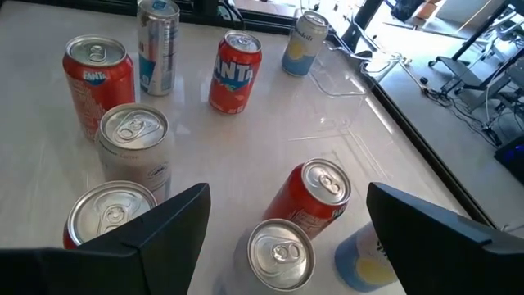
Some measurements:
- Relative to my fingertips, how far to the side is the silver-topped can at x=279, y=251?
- Left: 0.1 centimeters.
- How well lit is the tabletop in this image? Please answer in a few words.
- Brightly and clearly lit
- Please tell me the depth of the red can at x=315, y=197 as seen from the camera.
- About 25.0 centimeters.
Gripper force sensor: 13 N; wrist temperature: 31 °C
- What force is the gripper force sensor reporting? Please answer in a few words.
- 13 N
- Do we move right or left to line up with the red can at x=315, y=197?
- Right.
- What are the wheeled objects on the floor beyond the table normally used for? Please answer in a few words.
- Sitting on
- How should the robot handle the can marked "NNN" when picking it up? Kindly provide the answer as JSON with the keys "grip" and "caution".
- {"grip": "Close the fingers gently around the sides of the can", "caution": "Avoid squeezing hard, as the thin metal may dent"}
